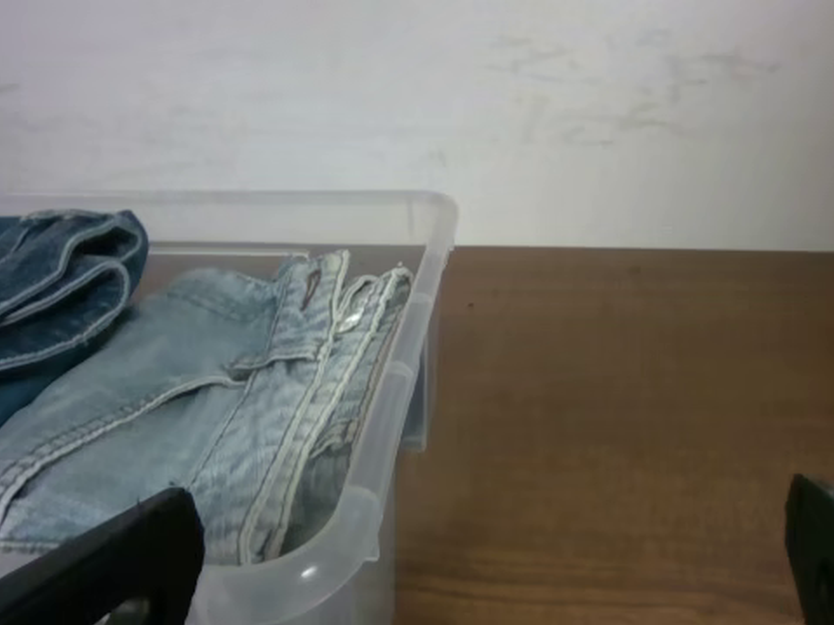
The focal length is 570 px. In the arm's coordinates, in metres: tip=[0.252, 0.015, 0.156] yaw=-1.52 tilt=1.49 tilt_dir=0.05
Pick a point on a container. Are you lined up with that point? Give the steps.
Container: at (324, 585)
Going straight down, the gripper lands: below the image
Gap right in the image ≈ -0.032 m
Gap up in the image ≈ 0.014 m
Image right, in the arm's axes = (cos(yaw), sin(yaw)) = (cos(-1.52), sin(-1.52)) = (0.051, -0.999)
Image up, in the arm's axes = (-sin(yaw), cos(yaw)) = (0.999, 0.051)
Move = gap right × image right + gap up × image up = -0.032 × (0.051, -0.999) + 0.014 × (0.999, 0.051) = (0.012, 0.033) m
Goal = tip + move = (0.252, 0.015) + (0.012, 0.033) = (0.264, 0.048) m
Length of the move = √(0.012² + 0.033²) = 0.035 m
Lined up (within 0.02 m)? 0.035 ≥ 0.02, so no
